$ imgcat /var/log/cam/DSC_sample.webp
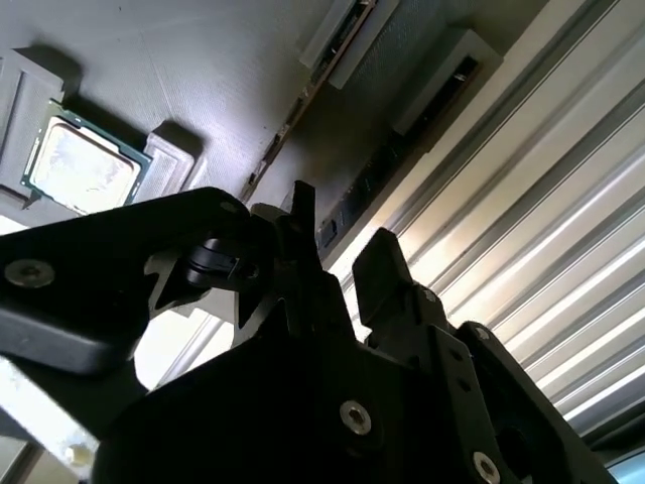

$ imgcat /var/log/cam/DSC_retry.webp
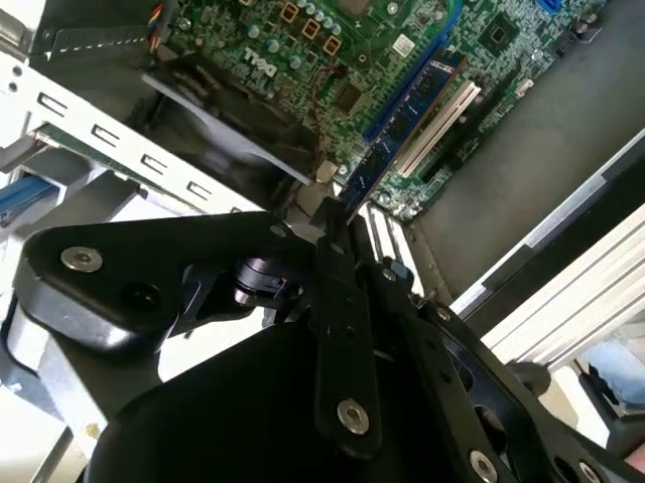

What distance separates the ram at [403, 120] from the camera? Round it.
about 15 cm
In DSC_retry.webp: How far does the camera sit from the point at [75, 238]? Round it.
about 7 cm
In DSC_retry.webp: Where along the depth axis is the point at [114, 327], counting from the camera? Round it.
about 6 cm
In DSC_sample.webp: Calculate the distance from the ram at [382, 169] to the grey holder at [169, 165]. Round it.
about 8 cm
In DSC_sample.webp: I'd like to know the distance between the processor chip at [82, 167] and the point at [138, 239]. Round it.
about 8 cm
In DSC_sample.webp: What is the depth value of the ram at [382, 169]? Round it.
about 14 cm
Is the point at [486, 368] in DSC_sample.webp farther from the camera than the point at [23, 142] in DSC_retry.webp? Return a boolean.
false
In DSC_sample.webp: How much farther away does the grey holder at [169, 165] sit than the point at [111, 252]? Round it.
about 7 cm
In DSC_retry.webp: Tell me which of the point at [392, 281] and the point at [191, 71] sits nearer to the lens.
the point at [392, 281]
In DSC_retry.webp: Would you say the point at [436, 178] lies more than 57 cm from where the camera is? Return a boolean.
false
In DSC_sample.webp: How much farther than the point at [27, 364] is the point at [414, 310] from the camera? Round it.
about 5 cm
